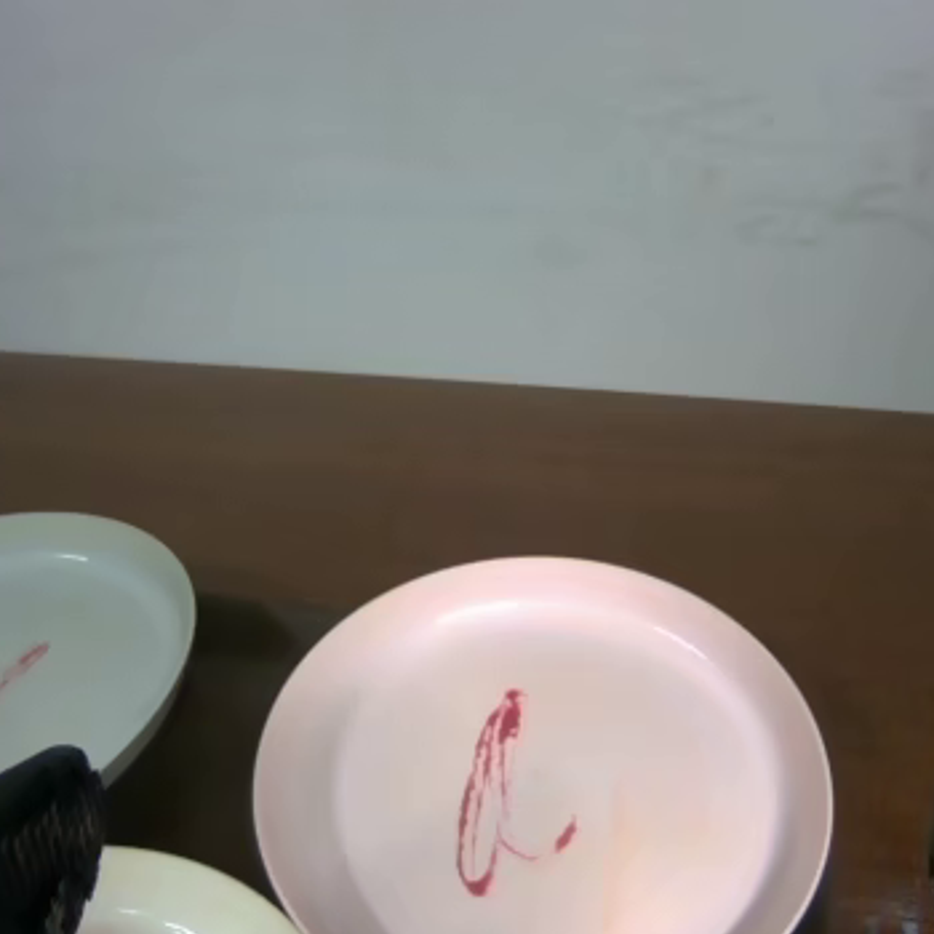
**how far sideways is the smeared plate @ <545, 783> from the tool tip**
right: 1.2 cm

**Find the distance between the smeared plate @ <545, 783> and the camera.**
31.4 cm

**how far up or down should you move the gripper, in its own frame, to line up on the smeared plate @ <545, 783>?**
down: 16.0 cm

